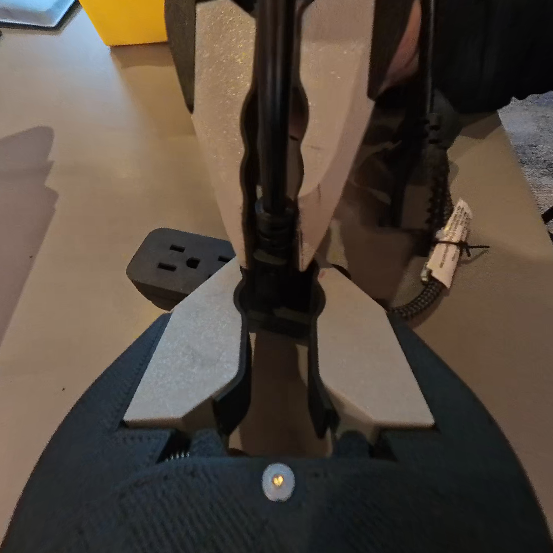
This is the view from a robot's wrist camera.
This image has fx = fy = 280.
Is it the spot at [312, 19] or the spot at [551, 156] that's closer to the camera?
The spot at [312, 19]
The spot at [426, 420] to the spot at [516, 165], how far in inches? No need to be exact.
~9 inches
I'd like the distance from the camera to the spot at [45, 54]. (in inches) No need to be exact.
~11 inches
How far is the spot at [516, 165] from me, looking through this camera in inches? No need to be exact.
~8 inches
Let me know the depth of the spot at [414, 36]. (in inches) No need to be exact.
~5 inches
